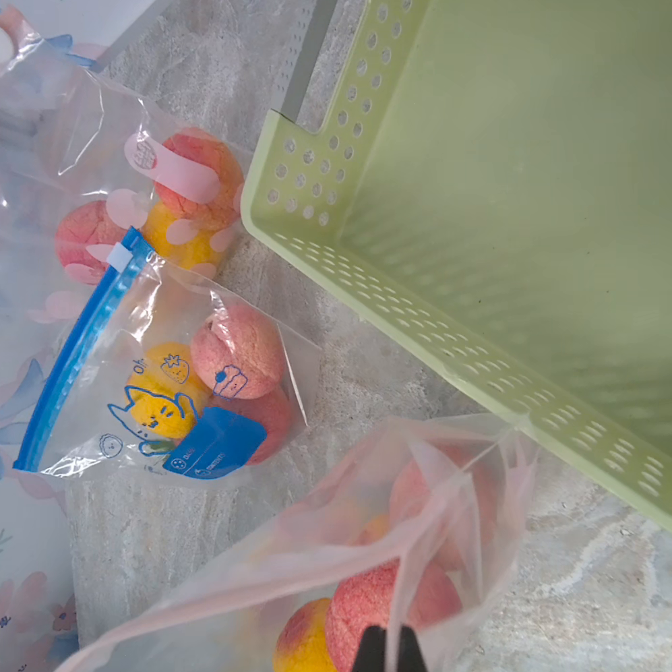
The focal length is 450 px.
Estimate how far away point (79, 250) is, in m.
0.338
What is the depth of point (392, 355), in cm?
33.3
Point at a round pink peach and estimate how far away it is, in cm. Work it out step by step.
Location: (240, 361)
Edge pixels: (210, 386), (274, 322)
Apparent span = sqrt((274 - 210)^2 + (386 - 322)^2) = 91 px
Physical span: about 5.8 cm
Distance = focal length * physical span / apparent span = 450 * 5.8 / 91 = 28.7 cm
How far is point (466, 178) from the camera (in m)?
0.300
